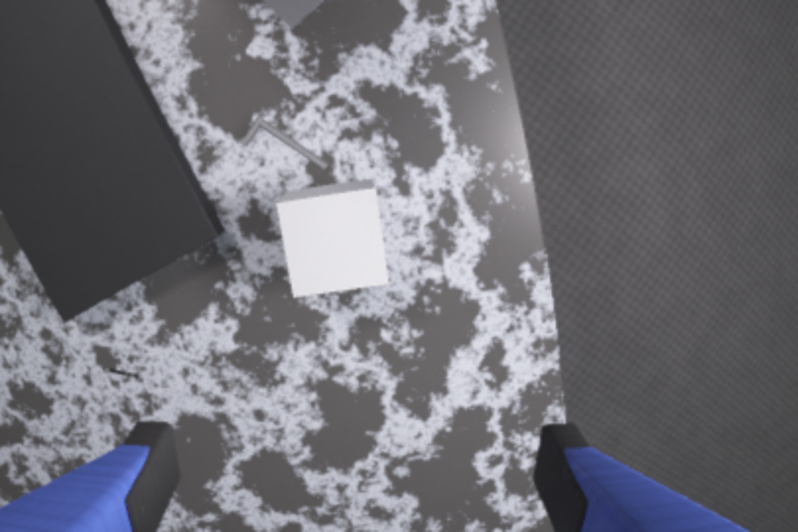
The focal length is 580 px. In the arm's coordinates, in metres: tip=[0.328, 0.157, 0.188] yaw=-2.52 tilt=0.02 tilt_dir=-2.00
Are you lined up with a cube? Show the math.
Cube: at (333, 237)
Spot straight below the gripper: (350, 224)
Gap right in the image ~ -0.010 m
Gap up in the image ~ -0.007 m
Image right, in the arm's axes = (cos(yaw), sin(yaw)) = (cos(-2.52), sin(-2.52)) = (-0.813, -0.582)
Image up, in the arm's axes = (-sin(yaw), cos(yaw)) = (0.582, -0.813)
Move = gap right * image right + gap up * image up = -0.010 * (-0.813, -0.582) + (-0.007) * (0.582, -0.813) = (0.004, 0.012) m
Goal = tip + move = (0.328, 0.157) + (0.004, 0.012) = (0.332, 0.169) m
Distance to move = sqrt(0.004**2 + 0.012**2) = 0.013 m
Lined up (within 0.02 m)? 0.013 < 0.02, so yes
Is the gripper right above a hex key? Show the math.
Hex key: at (284, 138)
Spot straight below the gripper: (350, 224)
Gap right in the image ~ -0.043 m
Gap up in the image ~ 0.049 m
Image right, in the arm's axes = (cos(yaw), sin(yaw)) = (cos(-2.52), sin(-2.52)) = (-0.813, -0.582)
Image up, in the arm's axes = (-sin(yaw), cos(yaw)) = (0.582, -0.813)
Move = gap right * image right + gap up * image up = -0.043 * (-0.813, -0.582) + 0.049 * (0.582, -0.813) = (0.063, -0.015) m
Goal = tip + move = (0.328, 0.157) + (0.063, -0.015) = (0.391, 0.142) m
Distance to move = sqrt(0.063**2 + (-0.015)**2) = 0.065 m
Lined up (within 0.02 m)? 0.065 >= 0.02, so no
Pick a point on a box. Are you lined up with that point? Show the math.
Box: at (71, 134)
Spot straight below the gripper: (350, 224)
Gap right in the image ~ -0.186 m
Gap up in the image ~ 0.061 m
Image right, in the arm's axes = (cos(yaw), sin(yaw)) = (cos(-2.52), sin(-2.52)) = (-0.813, -0.582)
Image up, in the arm's axes = (-sin(yaw), cos(yaw)) = (0.582, -0.813)
Move = gap right * image right + gap up * image up = -0.186 * (-0.813, -0.582) + 0.061 * (0.582, -0.813) = (0.187, 0.059) m
Goal = tip + move = (0.328, 0.157) + (0.187, 0.059) = (0.515, 0.216) m
Distance to move = sqrt(0.187**2 + 0.059**2) = 0.196 m
Lined up (within 0.02 m)? 0.196 >= 0.02, so no
